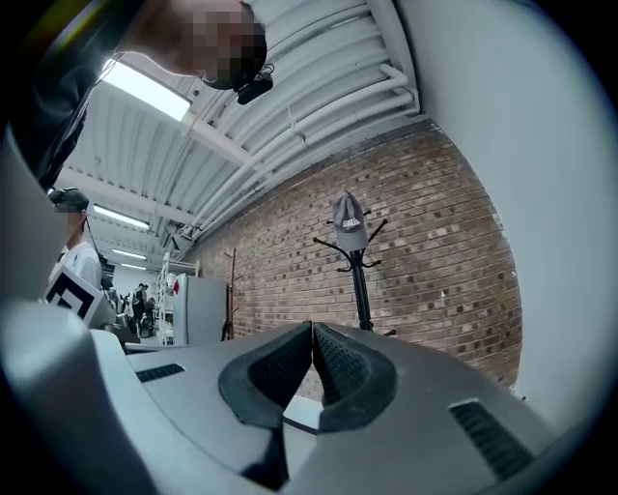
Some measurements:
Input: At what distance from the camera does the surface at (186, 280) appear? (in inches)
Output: I'd estimate 49.6 in.
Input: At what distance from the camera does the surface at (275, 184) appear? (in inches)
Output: I'd estimate 66.7 in.
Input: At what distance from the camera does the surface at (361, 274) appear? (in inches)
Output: I'd estimate 26.1 in.
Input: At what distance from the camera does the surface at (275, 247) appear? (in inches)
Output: I'd estimate 56.0 in.
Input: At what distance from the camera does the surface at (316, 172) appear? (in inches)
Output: I'd estimate 54.9 in.
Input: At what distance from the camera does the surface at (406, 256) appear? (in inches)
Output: I'd estimate 32.0 in.
